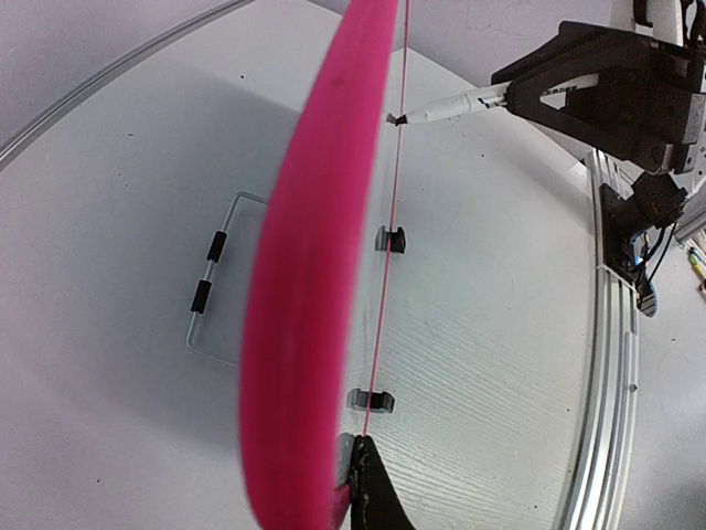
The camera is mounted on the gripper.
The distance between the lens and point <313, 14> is 0.577m.
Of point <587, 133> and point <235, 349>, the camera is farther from point <235, 349>.
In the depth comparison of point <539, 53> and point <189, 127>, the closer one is point <539, 53>.
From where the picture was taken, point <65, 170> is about 0.305m away.
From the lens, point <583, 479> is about 0.303m away.
